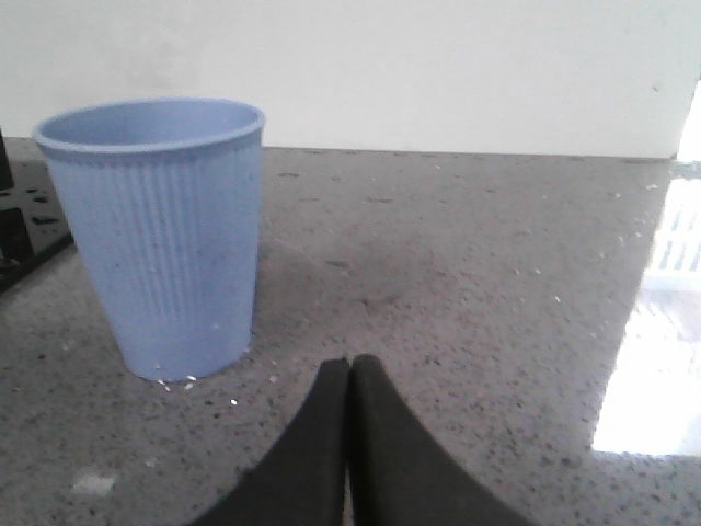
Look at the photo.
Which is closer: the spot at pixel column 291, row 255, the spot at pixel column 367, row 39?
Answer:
the spot at pixel column 291, row 255
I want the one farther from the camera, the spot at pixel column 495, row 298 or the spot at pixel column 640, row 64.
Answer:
the spot at pixel column 640, row 64
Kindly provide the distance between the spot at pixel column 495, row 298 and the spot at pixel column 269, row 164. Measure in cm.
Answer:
27.9 centimeters
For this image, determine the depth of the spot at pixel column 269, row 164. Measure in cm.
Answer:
49.8 centimeters
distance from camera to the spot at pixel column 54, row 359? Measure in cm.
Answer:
24.1 centimeters
